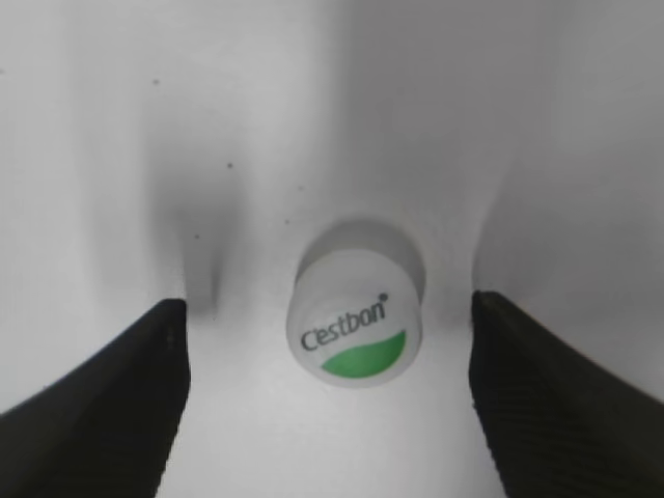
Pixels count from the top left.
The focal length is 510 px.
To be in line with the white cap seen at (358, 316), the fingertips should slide 0.6 centimetres right.
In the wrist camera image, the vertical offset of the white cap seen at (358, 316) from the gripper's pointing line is 0.8 centimetres up.
